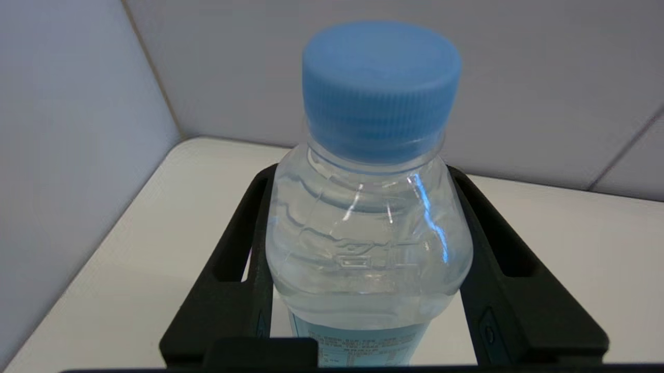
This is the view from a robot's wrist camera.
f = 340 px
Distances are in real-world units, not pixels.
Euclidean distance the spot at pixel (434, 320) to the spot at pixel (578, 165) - 194 millimetres
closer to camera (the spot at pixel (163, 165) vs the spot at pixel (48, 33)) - the spot at pixel (48, 33)
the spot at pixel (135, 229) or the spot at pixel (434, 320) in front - the spot at pixel (434, 320)
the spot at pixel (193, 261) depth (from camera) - 252 millimetres
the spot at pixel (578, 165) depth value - 290 millimetres
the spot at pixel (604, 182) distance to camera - 298 millimetres
